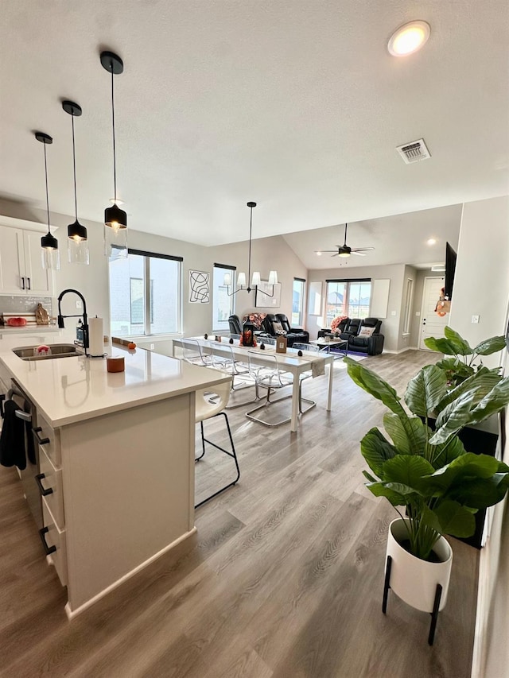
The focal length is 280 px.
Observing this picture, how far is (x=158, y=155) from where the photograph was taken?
2.70 m

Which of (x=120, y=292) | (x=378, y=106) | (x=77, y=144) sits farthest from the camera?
(x=120, y=292)

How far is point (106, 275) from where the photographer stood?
5.34 metres

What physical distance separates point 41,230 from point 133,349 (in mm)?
3072

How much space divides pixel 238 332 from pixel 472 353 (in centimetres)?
575

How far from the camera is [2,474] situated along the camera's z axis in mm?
2223

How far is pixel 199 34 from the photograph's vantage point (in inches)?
57.3

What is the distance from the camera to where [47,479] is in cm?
130

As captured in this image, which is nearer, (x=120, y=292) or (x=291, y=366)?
(x=291, y=366)

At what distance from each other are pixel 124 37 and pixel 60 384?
72.8 inches

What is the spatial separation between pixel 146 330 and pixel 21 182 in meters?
3.24

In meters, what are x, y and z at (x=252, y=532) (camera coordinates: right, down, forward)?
(-0.01, 1.20, 1.75)

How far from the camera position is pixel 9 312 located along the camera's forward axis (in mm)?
4148

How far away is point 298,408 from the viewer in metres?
3.45

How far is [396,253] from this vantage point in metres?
7.86

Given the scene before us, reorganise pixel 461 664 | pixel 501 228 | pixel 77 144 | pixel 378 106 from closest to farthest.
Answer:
1. pixel 461 664
2. pixel 378 106
3. pixel 77 144
4. pixel 501 228

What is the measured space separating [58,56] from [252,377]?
3310 millimetres

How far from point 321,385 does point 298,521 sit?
3.29 meters

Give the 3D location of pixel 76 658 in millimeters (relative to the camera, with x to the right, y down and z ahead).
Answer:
(-702, 1263, 1115)

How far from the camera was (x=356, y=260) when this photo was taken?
8828 millimetres

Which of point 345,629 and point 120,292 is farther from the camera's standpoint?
point 120,292

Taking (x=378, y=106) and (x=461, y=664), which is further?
(x=378, y=106)

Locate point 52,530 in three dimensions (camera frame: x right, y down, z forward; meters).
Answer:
(-0.93, 0.88, 1.30)
